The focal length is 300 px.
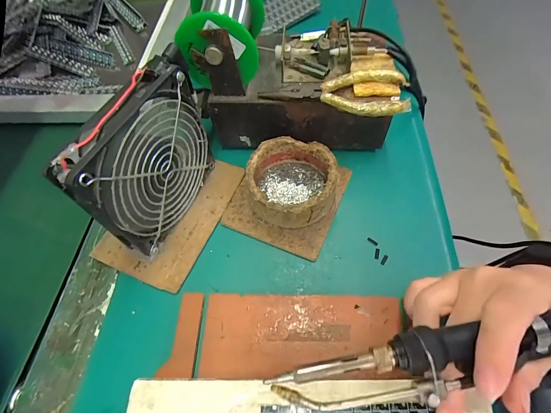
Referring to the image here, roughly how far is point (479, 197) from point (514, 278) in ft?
3.973

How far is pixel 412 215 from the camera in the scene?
305 mm

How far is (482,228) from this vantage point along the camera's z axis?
1156mm

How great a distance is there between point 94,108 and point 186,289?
26.9cm

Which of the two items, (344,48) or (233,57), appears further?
(344,48)

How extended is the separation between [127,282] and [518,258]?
326 millimetres

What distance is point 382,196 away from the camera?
31.6cm

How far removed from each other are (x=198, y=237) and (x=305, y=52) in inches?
8.17

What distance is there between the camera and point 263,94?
0.282 m

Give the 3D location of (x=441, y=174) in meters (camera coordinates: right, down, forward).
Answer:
(0.684, -0.131, 1.250)

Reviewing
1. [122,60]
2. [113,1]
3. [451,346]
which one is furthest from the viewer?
[113,1]

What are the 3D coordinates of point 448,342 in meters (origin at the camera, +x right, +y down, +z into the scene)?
(0.090, 0.071, 0.158)

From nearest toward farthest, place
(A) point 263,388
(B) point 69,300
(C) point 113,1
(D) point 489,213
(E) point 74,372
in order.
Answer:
(A) point 263,388, (E) point 74,372, (B) point 69,300, (C) point 113,1, (D) point 489,213

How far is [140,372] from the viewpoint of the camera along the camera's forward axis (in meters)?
0.231

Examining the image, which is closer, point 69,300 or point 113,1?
point 69,300

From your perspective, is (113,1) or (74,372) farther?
(113,1)

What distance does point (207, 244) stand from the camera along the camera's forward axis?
0.932 ft

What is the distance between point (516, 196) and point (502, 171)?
117mm

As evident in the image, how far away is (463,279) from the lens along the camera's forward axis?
0.195m

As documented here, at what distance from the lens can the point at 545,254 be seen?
230mm

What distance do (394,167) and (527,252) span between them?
138mm

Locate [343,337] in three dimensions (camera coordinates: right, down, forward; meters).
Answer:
(0.052, 0.101, 0.232)

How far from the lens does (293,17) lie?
1.513 ft
